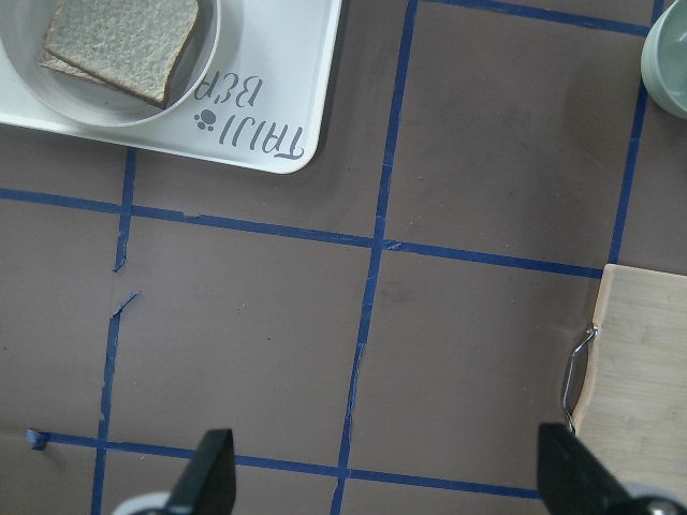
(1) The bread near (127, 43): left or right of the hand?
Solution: Left, judging by the image.
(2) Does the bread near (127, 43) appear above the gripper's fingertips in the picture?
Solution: Yes.
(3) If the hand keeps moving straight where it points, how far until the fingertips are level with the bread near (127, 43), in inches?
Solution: Looks like 12 in.
